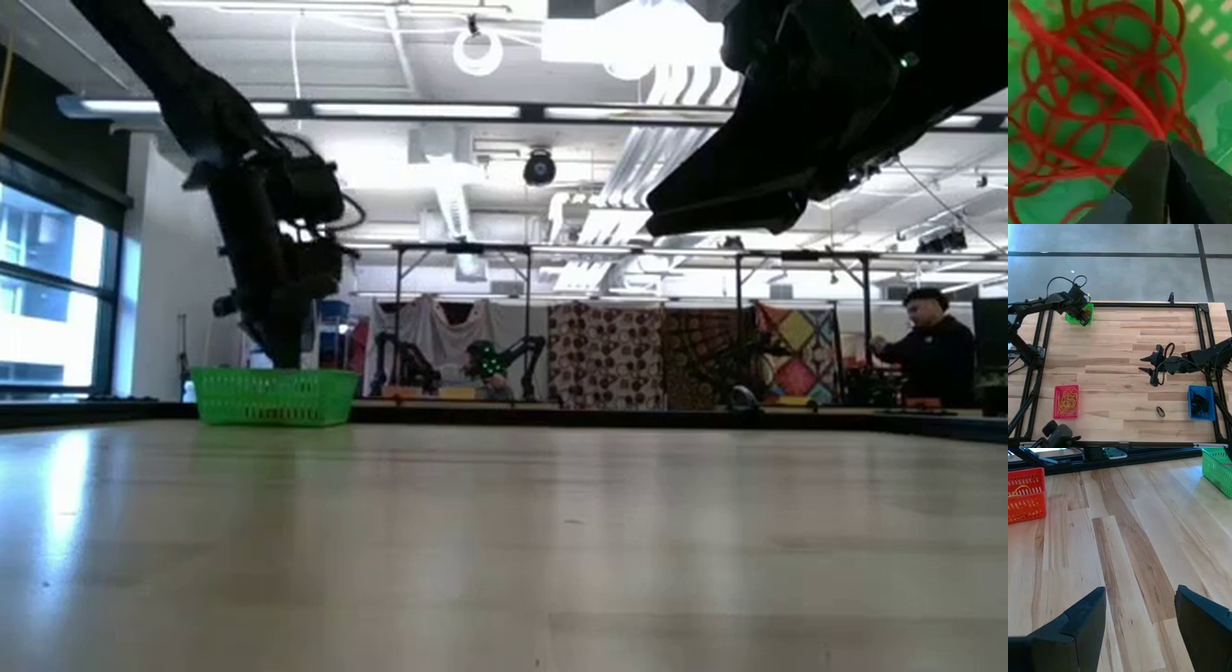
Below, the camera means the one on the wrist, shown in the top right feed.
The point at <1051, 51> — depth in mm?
154
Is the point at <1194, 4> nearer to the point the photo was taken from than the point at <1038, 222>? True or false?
True.
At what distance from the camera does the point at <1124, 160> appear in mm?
160
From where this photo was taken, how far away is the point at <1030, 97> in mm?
158
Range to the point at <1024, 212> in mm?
163
